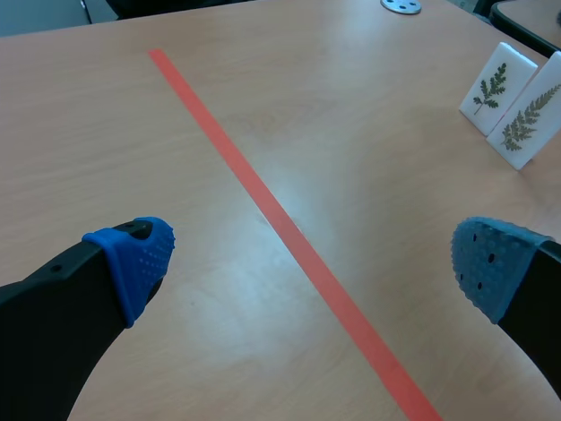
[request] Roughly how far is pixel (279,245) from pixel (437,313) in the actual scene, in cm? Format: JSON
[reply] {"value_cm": 14.0}
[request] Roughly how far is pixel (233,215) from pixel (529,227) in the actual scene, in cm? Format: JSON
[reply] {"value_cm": 29.6}
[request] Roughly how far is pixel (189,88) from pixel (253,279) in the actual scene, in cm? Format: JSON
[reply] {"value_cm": 25.8}
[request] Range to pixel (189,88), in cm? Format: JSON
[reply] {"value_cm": 41.8}
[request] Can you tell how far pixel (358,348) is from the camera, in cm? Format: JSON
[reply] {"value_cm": 25.5}
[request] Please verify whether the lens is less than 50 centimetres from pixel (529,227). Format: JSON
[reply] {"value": true}
